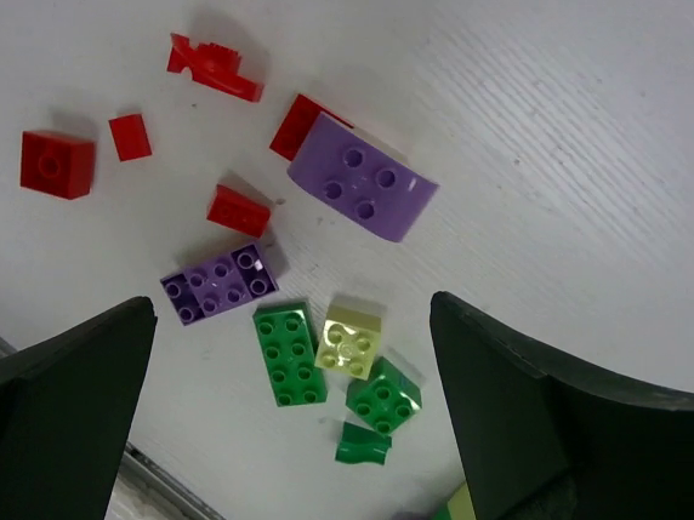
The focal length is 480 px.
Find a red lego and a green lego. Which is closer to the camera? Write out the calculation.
Red lego: pixel (212, 63), depth ~ 22.9 cm
Green lego: pixel (285, 331), depth ~ 28.1 cm
Compare the depths: 22.9 < 28.1
Closer to the camera: red lego
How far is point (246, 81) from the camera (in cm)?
23.8
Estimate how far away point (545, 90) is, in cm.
23.4
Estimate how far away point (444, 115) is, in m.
0.244
